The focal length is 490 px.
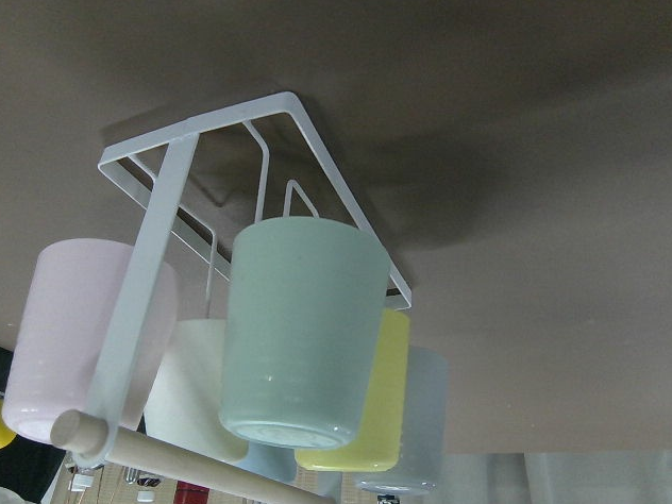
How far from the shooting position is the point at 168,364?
284 mm

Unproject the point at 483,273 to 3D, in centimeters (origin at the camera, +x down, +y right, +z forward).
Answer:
(1.7, 11.5, 38.8)

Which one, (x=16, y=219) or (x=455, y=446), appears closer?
(x=16, y=219)

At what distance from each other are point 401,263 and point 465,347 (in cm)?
17.6

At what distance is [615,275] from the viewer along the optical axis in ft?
1.243

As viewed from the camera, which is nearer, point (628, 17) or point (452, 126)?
point (628, 17)

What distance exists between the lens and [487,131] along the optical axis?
267mm

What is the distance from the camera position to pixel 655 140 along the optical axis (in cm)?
26.5

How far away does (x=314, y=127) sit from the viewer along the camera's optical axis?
0.269 metres

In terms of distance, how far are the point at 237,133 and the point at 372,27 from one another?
0.099 metres

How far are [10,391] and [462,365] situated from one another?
44.7 cm

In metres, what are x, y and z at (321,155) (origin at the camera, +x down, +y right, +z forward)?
(-0.053, -0.008, 0.275)

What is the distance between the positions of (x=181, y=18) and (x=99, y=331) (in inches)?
5.72

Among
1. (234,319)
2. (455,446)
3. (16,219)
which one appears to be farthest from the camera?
(455,446)

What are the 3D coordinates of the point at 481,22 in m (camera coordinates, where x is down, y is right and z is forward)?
(-0.100, 0.063, 0.216)

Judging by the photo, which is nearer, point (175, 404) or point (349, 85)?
point (349, 85)

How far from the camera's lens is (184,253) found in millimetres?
392

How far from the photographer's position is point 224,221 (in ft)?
1.155

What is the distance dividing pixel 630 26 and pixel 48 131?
305 millimetres

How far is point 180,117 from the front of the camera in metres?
0.273

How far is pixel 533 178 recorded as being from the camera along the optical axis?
29.5 centimetres

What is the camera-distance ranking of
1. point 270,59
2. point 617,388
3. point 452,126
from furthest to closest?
1. point 617,388
2. point 452,126
3. point 270,59

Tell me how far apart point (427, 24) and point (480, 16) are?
22mm
